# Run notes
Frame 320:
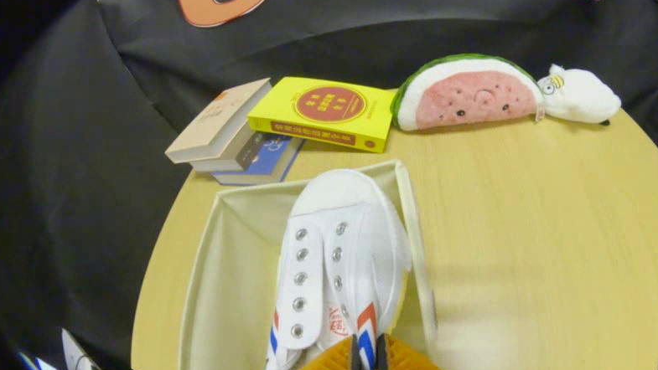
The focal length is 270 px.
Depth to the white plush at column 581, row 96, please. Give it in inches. 12.6 inches
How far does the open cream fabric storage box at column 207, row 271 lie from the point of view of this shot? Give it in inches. 9.3 inches
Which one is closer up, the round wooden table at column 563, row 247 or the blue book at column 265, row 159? The round wooden table
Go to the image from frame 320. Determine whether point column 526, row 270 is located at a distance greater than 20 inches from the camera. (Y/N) N
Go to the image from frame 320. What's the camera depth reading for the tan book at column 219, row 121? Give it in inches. 20.1 inches
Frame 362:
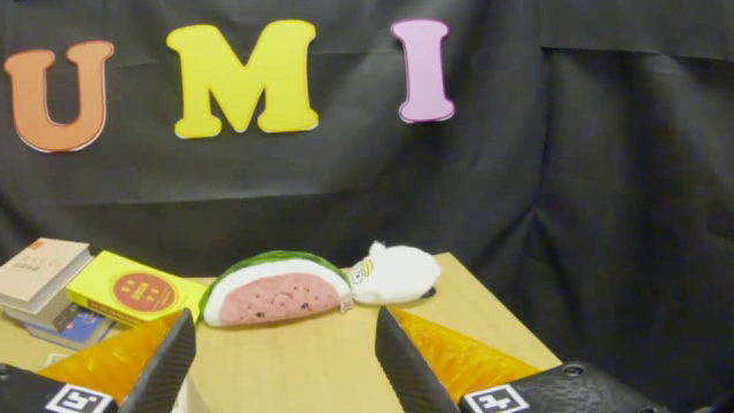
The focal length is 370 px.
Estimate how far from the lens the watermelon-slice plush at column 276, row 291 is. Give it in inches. 25.8 inches
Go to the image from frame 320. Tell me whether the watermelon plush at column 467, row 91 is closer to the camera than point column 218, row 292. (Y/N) N
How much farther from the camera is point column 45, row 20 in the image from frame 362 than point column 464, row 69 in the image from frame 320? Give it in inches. 7.3 inches
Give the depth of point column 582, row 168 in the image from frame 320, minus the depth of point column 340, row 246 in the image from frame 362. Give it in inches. -26.9 inches
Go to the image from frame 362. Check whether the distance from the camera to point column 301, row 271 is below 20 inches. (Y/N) N
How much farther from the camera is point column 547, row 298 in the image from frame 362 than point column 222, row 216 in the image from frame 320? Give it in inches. 33.7 inches
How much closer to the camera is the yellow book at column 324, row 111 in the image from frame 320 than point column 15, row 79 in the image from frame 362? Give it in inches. 3.9 inches
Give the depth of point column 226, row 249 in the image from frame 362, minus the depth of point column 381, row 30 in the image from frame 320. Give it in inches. 12.6 inches
